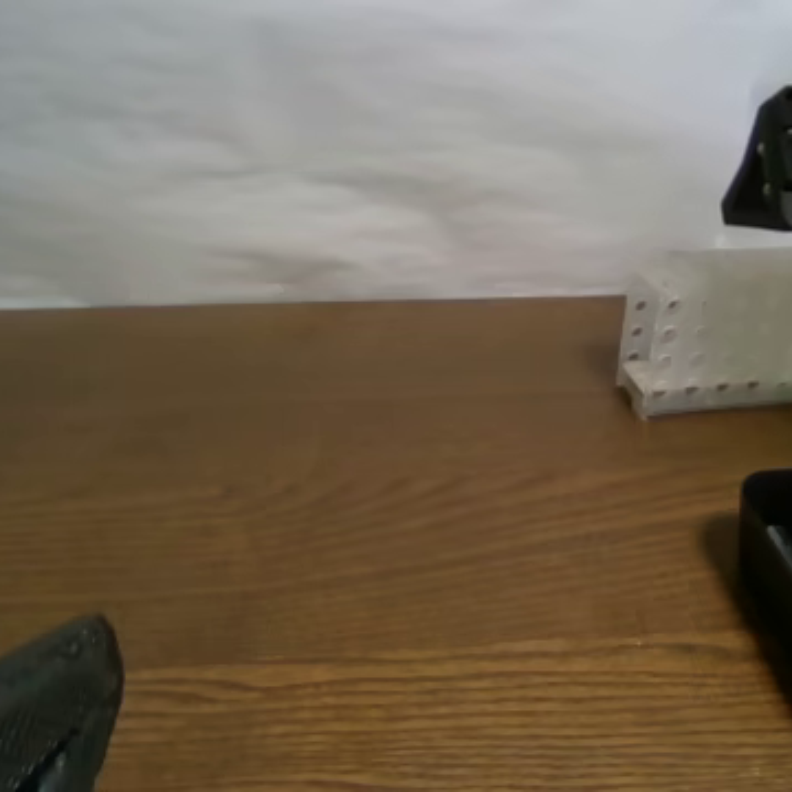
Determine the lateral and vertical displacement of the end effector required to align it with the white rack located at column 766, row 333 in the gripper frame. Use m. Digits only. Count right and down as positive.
[0.173, 0.094]
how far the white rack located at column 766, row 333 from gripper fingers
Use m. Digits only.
0.421
